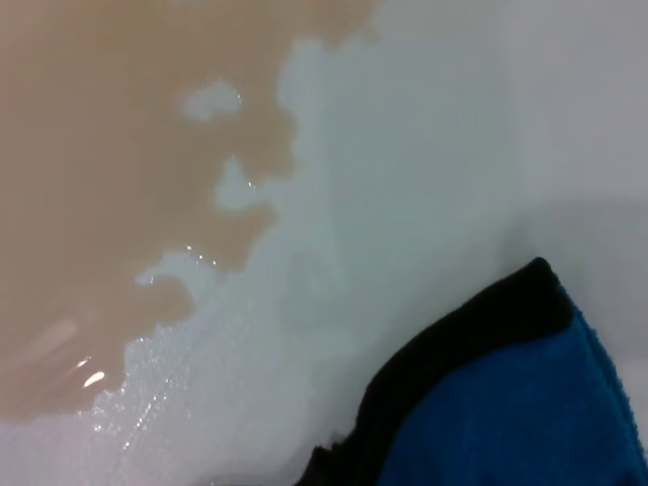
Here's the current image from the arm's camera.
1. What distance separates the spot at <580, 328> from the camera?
The range from the camera to the spot at <580, 328> is 0.175 m.
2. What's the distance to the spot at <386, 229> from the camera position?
The distance from the camera to the spot at <386, 229> comes out to 0.178 m.
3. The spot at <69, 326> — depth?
Looking through the camera, the spot at <69, 326> is about 0.172 m away.
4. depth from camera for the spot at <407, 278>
The picture puts the spot at <407, 278> at a depth of 0.176 m.
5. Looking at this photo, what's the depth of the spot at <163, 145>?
Seen from the camera, the spot at <163, 145> lies at a depth of 0.179 m.
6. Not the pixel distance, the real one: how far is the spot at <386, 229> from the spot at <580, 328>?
The spot at <580, 328> lies at a distance from the spot at <386, 229> of about 0.061 m.
